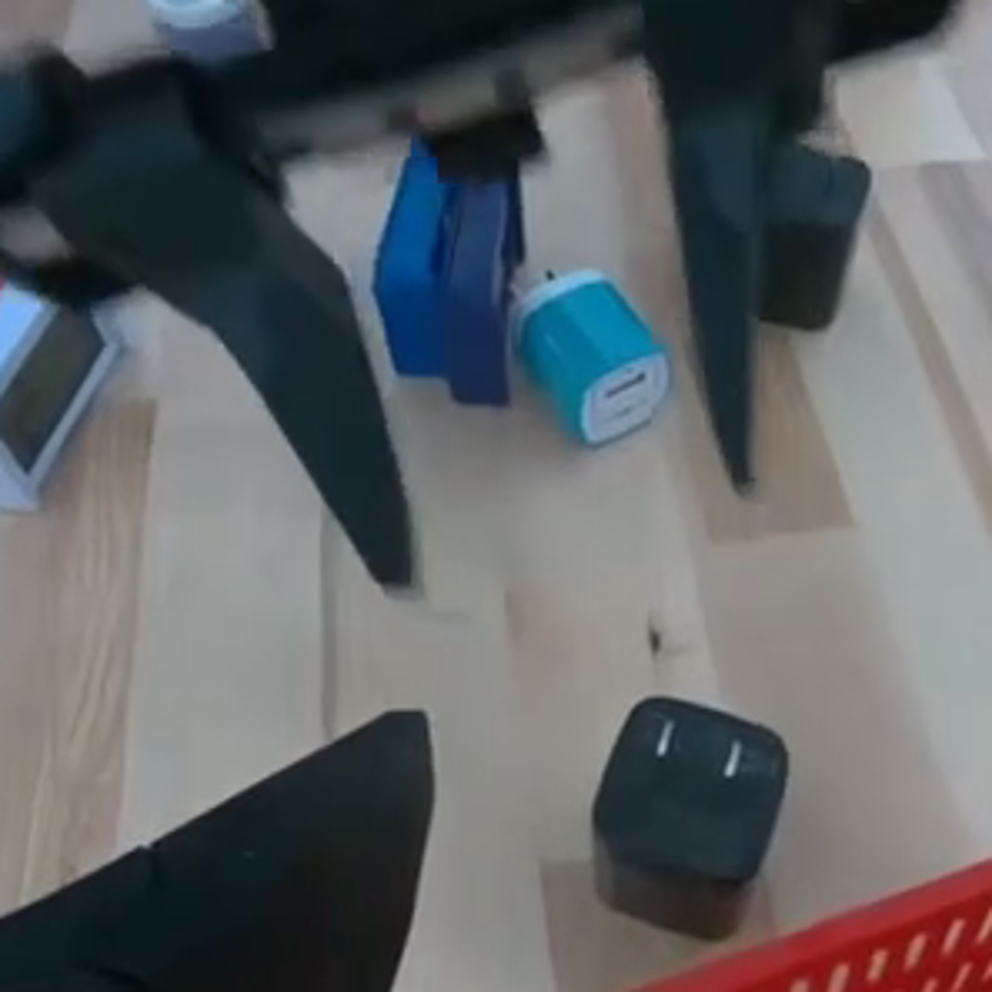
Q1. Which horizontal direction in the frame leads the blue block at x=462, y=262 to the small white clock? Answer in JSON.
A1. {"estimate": "left"}

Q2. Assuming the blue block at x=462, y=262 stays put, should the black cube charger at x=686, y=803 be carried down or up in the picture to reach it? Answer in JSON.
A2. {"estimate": "up"}

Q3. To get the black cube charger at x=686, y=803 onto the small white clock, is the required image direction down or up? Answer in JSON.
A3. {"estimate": "up"}

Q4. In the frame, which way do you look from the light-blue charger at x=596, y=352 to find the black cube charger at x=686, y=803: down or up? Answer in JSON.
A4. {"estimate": "down"}

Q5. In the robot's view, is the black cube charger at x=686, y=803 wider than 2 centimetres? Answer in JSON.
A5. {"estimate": true}

